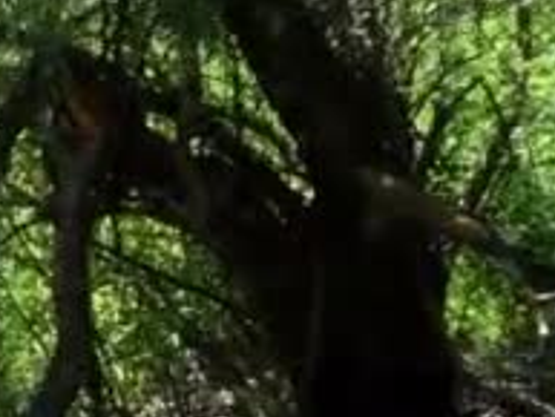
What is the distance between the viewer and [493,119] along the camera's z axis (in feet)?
57.1

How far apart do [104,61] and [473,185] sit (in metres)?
2.77

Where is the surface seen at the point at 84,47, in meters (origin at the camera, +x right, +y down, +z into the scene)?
(-1.10, -0.92, 15.27)

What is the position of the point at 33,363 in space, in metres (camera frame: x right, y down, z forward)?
(-1.77, 1.13, 19.39)

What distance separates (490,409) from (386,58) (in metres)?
2.64

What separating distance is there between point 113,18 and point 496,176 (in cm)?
325

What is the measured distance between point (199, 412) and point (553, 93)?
417 cm

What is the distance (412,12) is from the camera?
56.4 ft

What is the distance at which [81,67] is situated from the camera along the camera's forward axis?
50.7 ft

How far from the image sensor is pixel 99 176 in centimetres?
1583

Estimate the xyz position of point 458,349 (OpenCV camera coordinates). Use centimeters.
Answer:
(118, 93, 1773)

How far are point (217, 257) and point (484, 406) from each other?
7.26 feet

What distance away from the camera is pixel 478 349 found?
1814 centimetres

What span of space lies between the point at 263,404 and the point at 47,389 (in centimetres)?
319

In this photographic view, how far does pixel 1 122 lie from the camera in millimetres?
15419

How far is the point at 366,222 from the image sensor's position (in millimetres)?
16623

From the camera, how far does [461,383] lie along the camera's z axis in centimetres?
1743

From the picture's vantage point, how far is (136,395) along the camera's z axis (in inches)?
752
